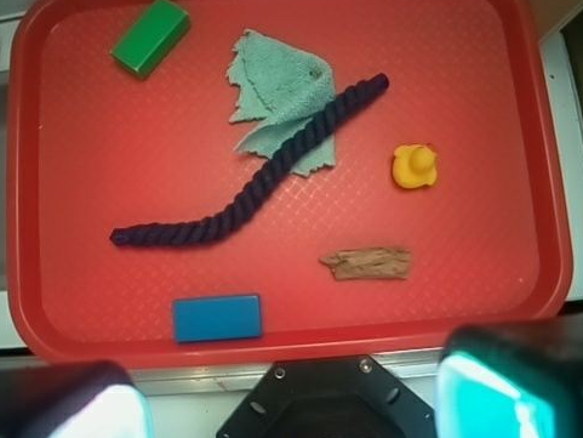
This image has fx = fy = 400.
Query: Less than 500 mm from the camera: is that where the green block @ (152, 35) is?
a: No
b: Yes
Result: b
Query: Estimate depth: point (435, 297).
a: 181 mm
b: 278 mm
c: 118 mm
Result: b
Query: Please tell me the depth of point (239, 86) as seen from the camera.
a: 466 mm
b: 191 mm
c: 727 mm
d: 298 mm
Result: d
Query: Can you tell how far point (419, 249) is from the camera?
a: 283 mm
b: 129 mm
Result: a
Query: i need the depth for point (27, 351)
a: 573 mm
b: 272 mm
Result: b
